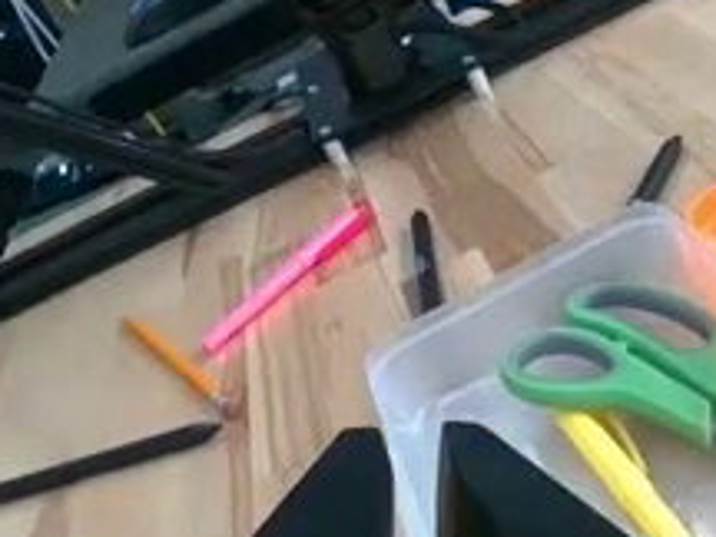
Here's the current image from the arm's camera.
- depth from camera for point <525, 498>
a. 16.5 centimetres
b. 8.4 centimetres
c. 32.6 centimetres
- b. 8.4 centimetres
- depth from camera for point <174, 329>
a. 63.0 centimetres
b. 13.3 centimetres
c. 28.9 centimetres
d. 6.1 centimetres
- a. 63.0 centimetres
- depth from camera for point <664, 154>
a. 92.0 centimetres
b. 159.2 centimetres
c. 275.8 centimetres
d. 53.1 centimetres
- d. 53.1 centimetres
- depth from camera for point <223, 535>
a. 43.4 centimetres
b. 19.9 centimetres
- a. 43.4 centimetres
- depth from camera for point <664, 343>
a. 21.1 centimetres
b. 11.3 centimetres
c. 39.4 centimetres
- c. 39.4 centimetres
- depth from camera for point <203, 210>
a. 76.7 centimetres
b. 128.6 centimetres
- a. 76.7 centimetres
